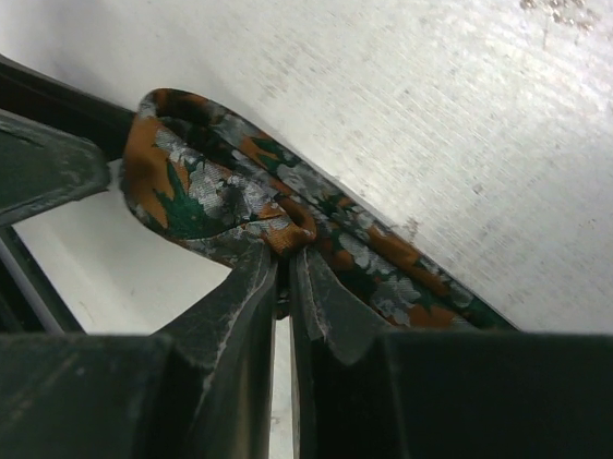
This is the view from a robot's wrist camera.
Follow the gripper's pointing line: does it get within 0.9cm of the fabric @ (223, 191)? Nope.
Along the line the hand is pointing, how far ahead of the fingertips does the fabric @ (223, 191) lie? 1.6cm or so.
